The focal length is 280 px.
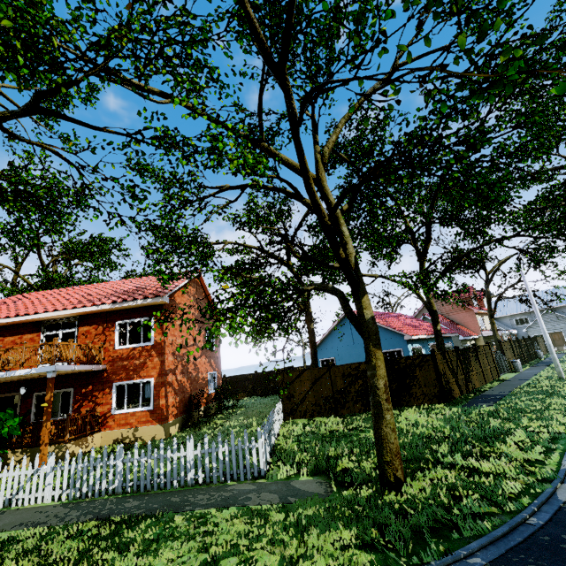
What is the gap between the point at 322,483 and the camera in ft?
22.9

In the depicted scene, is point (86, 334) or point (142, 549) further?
point (86, 334)

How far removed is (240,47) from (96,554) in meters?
11.5

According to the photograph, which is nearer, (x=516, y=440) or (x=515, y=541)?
(x=515, y=541)

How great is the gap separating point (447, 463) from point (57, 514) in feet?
31.6

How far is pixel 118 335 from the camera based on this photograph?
47.6ft

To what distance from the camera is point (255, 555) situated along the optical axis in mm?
4570

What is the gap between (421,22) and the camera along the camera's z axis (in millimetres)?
3379

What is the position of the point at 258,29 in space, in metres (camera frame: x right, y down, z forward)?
(-0.36, -3.70, 4.14)

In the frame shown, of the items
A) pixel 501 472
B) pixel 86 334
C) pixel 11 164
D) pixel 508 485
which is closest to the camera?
pixel 508 485

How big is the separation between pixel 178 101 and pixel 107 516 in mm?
8952

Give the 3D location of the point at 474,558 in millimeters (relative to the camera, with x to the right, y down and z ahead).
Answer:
(2712, 3901, 4008)

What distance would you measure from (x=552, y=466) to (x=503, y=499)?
2.37 metres

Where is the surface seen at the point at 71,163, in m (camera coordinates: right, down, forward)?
(-4.82, -2.73, 6.45)

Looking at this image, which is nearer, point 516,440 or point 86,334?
point 516,440

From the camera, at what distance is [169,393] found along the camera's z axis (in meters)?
14.0

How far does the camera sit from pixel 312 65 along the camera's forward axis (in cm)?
888

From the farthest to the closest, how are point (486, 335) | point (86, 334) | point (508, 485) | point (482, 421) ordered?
point (486, 335)
point (86, 334)
point (482, 421)
point (508, 485)

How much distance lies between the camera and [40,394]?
13.9 meters

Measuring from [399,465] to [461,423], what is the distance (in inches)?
193

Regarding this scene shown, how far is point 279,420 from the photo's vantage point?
12570 mm

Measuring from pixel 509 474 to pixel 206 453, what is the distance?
23.7 ft

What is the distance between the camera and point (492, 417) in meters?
10.3
